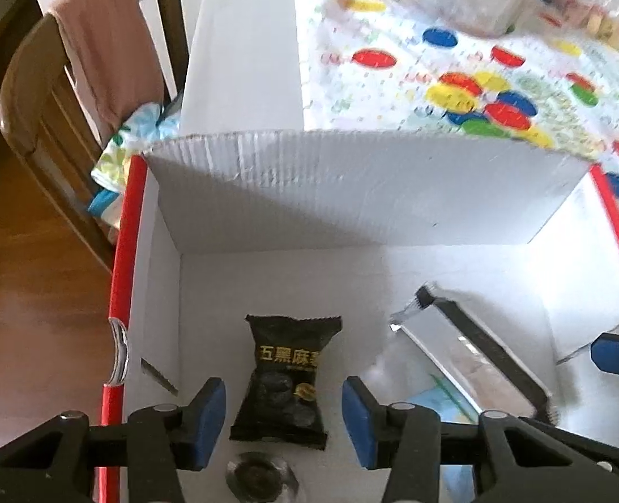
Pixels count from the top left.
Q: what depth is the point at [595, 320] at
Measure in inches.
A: 8.9
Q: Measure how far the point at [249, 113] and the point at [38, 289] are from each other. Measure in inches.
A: 40.3
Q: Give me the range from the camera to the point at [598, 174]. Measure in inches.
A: 8.8
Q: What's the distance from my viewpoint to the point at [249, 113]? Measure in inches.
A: 14.7
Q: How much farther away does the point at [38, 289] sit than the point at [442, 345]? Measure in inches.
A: 31.9
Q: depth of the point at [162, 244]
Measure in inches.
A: 9.4
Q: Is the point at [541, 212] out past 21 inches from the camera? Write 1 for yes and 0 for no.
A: 0
